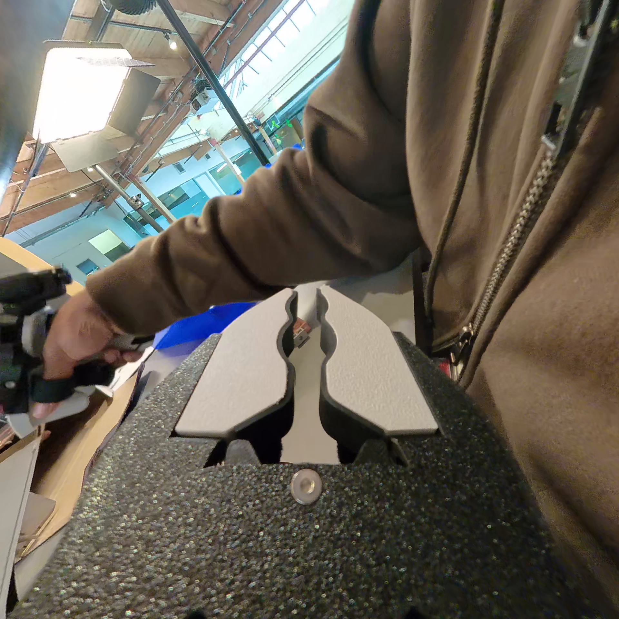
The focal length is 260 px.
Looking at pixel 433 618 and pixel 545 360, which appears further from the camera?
pixel 545 360

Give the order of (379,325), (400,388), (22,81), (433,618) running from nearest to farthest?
(433,618) → (400,388) → (379,325) → (22,81)

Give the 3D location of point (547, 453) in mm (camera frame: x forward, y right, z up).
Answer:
(87, 80, -48)

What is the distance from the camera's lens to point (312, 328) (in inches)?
11.21

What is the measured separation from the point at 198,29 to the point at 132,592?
7.037 m

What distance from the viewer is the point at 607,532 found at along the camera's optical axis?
2.82 inches

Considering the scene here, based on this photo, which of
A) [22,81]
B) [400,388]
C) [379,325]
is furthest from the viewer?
[22,81]

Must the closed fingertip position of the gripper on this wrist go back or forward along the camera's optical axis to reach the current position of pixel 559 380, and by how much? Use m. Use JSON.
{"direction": "back", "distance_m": 0.062}

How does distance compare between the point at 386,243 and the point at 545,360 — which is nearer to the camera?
the point at 545,360

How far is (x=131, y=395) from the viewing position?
0.411 m

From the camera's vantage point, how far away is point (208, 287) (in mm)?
259

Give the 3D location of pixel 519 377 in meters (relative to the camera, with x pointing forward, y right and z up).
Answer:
(0.100, 0.081, -0.026)

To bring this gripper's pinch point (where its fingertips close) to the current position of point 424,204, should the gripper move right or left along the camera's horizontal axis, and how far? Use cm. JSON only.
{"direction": "right", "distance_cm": 8.2}

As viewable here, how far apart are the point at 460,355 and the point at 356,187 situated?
0.520 feet

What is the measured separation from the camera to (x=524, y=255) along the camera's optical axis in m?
0.098

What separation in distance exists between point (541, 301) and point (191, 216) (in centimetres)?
28.6

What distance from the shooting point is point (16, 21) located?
1789 millimetres

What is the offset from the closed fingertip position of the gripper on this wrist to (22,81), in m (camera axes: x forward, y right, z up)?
(1.971, -2.340, 1.845)

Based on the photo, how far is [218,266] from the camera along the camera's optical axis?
0.250 m

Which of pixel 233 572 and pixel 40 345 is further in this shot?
pixel 40 345

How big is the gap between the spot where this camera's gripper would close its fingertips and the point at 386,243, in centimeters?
14.2

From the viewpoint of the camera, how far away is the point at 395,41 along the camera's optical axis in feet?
0.514

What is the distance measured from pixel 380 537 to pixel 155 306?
0.895ft

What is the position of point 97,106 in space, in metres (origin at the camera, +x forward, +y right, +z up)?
(0.719, -0.587, 0.562)

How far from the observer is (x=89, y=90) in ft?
2.134

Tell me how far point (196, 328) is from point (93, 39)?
450.7 centimetres

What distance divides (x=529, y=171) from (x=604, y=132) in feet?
0.084
